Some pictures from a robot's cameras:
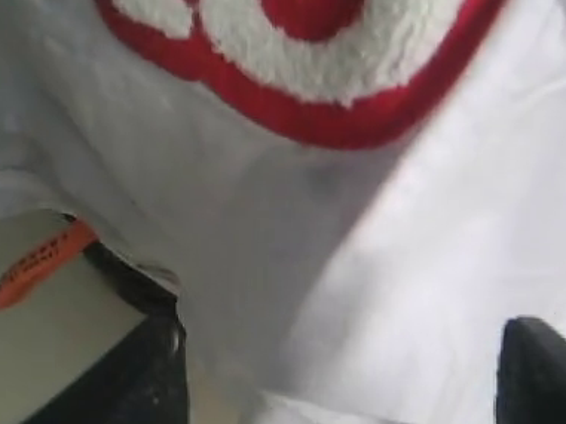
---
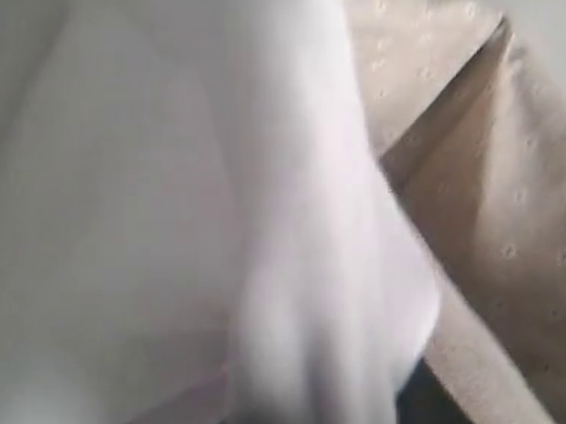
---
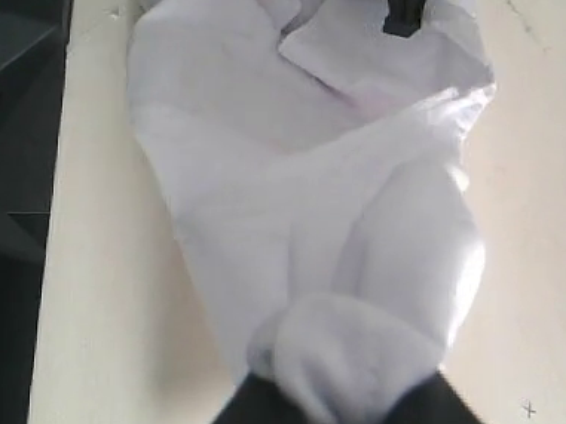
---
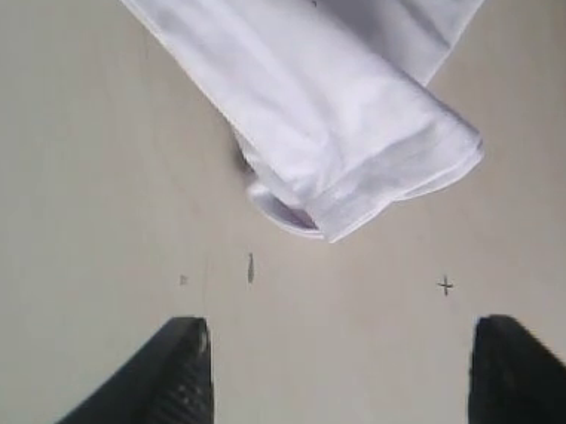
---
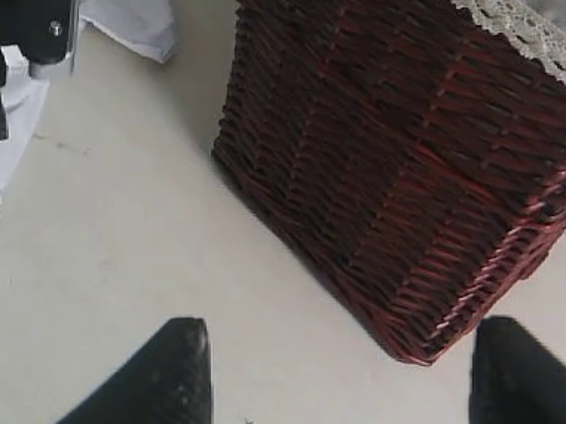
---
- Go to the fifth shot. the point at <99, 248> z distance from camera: 59.9 cm
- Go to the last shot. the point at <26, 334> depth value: 54.5 cm
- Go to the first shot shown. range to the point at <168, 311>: 46.0 cm
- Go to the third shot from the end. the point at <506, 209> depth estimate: 53.2 cm
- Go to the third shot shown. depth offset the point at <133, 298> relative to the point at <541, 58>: -10.1 cm
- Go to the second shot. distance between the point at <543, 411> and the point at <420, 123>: 28.2 cm
